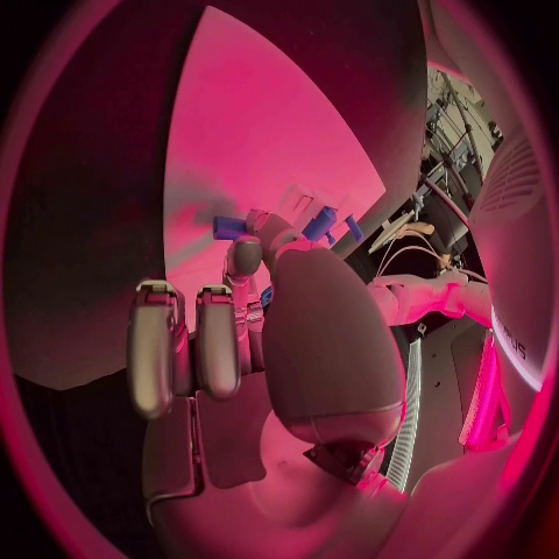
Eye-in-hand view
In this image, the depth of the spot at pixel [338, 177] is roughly 16.1 centimeters.
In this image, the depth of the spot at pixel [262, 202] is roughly 13.4 centimeters.
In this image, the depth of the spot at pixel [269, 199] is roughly 13.7 centimeters.
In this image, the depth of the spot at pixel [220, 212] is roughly 11.7 centimeters.
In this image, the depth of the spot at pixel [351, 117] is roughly 9.9 centimeters.
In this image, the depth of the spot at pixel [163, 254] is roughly 11.5 centimeters.
